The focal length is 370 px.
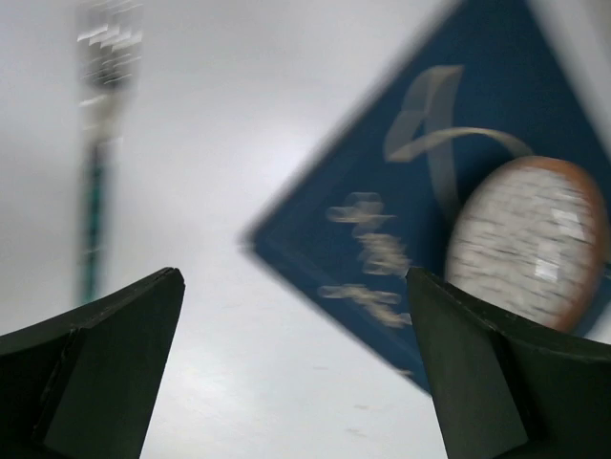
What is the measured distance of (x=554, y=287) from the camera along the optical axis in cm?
43.1

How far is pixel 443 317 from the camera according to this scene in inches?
4.34

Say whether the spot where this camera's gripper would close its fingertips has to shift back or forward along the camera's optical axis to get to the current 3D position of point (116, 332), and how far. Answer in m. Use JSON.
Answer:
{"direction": "back", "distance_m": 0.050}

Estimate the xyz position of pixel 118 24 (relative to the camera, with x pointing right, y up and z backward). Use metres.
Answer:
(-0.128, 0.142, -0.250)

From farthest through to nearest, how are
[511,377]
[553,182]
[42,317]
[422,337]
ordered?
[553,182] > [42,317] > [422,337] > [511,377]

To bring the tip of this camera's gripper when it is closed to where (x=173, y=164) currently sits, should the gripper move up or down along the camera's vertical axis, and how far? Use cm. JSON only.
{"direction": "up", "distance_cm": 6.8}

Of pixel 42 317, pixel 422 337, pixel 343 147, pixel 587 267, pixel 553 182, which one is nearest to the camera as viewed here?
pixel 422 337

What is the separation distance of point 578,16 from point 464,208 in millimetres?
260

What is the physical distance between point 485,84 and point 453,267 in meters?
0.185

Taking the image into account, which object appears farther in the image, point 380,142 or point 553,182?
point 553,182

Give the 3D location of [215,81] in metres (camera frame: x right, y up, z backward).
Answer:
(-0.070, 0.115, -0.279)

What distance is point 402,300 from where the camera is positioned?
0.378m

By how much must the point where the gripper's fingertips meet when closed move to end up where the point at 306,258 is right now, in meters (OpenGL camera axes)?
(0.005, -0.005, -0.181)

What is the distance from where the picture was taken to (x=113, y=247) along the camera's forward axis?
0.895 feet

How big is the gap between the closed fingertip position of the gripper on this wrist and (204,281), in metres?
0.173

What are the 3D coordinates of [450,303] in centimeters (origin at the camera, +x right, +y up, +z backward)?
(4.0, -1.9, -10.5)

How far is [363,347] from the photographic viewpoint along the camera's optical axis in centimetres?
37.2

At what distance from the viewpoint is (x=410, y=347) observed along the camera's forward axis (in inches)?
15.49

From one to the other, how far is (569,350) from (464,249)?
0.340 meters

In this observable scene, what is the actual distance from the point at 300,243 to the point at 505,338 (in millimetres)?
253

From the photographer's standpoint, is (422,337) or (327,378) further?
(327,378)

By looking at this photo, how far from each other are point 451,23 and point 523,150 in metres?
0.157

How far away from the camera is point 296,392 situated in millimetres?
353

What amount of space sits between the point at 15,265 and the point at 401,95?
1.083ft

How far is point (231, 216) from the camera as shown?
0.987 ft

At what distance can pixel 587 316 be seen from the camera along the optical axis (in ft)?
1.645

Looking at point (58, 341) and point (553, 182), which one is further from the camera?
point (553, 182)
